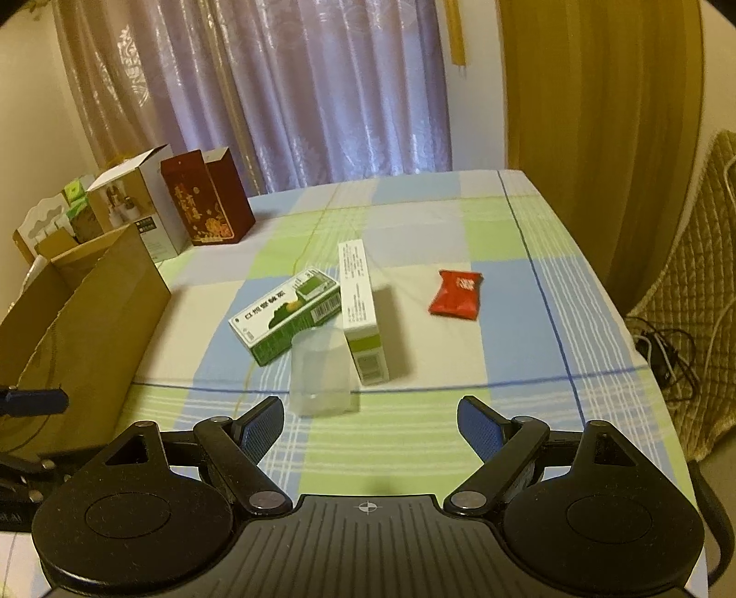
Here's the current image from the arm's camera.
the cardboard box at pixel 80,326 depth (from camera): 257 mm.
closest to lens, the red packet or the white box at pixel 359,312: The white box.
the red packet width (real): 41 mm.
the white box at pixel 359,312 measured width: 24 mm.
